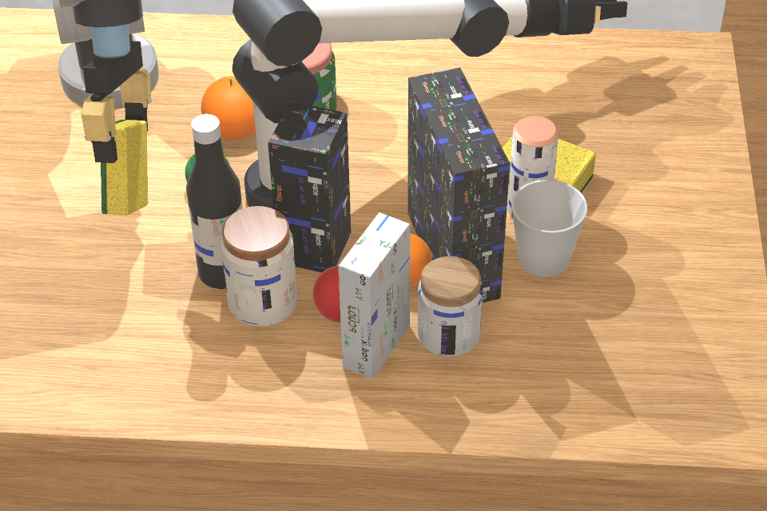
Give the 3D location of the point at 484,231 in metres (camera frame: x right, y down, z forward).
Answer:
(0.111, -0.026, 1.673)

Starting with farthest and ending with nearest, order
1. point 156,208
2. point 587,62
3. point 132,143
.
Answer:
1. point 587,62
2. point 156,208
3. point 132,143

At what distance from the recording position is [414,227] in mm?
1842

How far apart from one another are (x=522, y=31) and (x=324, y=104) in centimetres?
26.8

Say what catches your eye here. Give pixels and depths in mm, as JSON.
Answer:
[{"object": "sponge", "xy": [126, 171], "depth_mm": 1737}, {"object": "can", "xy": [532, 153], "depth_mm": 1759}]

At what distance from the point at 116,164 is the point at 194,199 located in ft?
0.386

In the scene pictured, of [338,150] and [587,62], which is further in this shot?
[587,62]

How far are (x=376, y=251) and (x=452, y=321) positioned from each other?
0.130 metres

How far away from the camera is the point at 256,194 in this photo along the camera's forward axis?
6.029ft

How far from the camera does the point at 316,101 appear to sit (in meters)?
1.937

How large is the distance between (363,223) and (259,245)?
0.227 m

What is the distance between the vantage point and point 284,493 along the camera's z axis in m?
2.658

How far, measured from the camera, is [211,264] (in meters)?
1.750

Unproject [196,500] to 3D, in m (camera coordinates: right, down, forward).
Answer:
(-0.325, 0.426, 2.651)

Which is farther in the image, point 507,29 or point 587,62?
point 587,62

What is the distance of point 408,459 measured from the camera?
1.621 metres

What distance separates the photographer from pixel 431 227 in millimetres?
1751

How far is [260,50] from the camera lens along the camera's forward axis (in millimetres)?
1694
